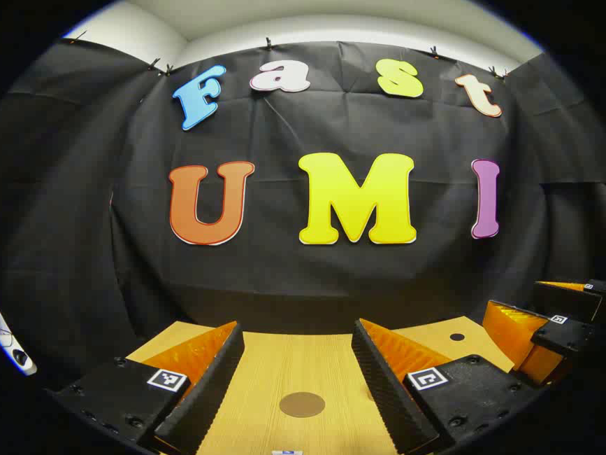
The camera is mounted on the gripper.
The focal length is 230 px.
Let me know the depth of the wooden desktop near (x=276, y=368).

42.7 centimetres

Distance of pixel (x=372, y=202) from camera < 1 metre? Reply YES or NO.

YES

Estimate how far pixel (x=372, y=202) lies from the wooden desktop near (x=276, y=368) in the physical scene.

56.8 centimetres

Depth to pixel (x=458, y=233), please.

58.9 centimetres

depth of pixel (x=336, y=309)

60.6 centimetres

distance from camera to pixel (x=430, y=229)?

59.9 centimetres

